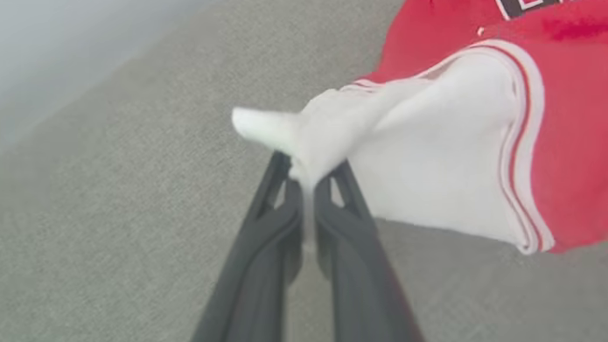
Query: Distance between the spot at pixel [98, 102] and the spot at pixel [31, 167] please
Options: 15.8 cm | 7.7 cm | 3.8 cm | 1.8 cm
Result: 7.7 cm
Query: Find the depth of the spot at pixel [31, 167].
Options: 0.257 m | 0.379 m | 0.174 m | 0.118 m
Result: 0.379 m
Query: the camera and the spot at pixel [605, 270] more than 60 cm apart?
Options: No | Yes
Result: No
